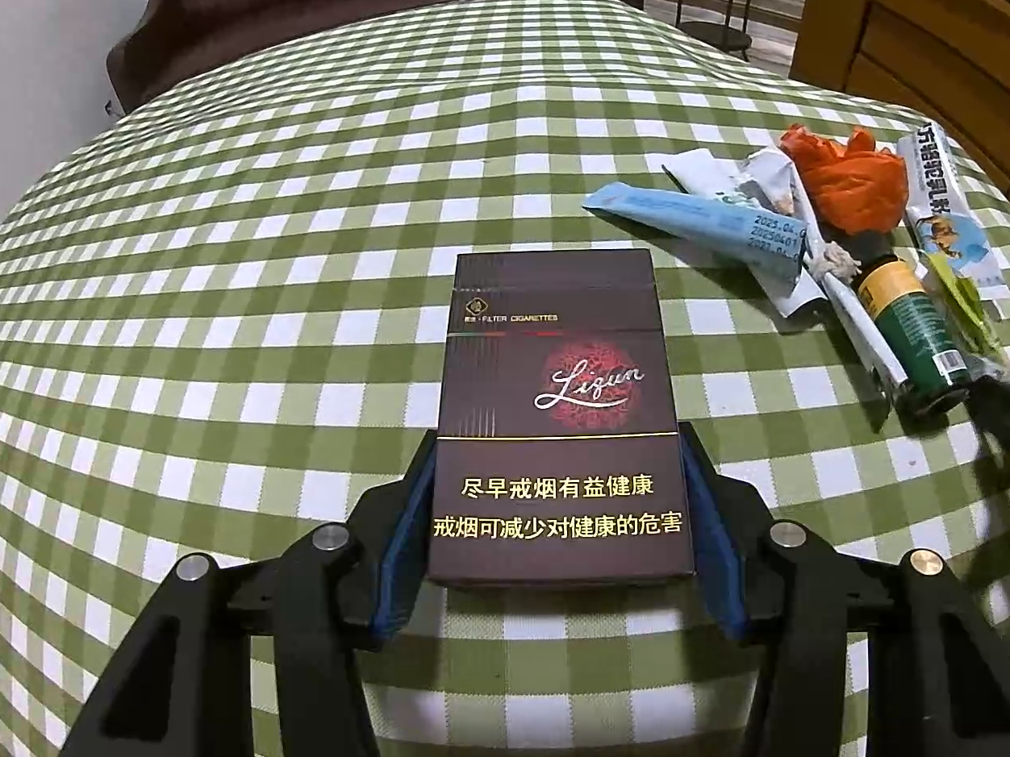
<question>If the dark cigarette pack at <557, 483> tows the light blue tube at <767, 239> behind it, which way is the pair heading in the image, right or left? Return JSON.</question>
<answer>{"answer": "left"}</answer>
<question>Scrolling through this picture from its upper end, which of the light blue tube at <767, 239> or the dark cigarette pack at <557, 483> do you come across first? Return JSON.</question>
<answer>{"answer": "the light blue tube"}</answer>
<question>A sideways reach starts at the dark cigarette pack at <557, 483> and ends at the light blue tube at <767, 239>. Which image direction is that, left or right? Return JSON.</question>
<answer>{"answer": "right"}</answer>
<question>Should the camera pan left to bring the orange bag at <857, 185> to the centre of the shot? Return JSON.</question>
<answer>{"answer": "no"}</answer>
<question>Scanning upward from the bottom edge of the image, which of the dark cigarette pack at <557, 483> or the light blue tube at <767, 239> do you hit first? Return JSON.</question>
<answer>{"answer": "the dark cigarette pack"}</answer>
